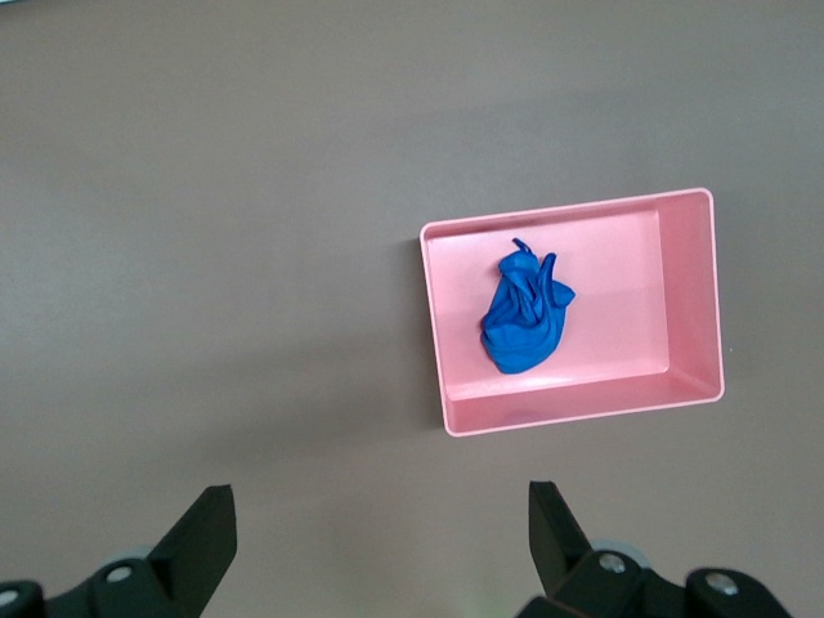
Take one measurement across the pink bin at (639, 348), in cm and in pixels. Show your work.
True span ≈ 33.3 cm
Opposite edges: (433, 331), (717, 294)
Span in the image = √((717 - 433)² + (331 - 294)²) = 286 px
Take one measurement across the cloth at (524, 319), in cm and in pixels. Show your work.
True span ≈ 14.5 cm
Opposite edges: (507, 372), (542, 263)
Span in the image = √((542 - 507)² + (372 - 263)²) = 114 px
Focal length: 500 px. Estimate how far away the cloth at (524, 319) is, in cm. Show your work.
Depth = focal length · true span / span in the image = 500 · 14.5 / 114 = 63.6 cm
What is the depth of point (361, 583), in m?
0.684
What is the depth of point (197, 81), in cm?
60.4
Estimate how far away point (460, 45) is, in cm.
60.2
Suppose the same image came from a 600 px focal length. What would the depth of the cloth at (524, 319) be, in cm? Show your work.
Depth = focal length · true span / span in the image = 600 · 14.5 / 114 = 76.3 cm
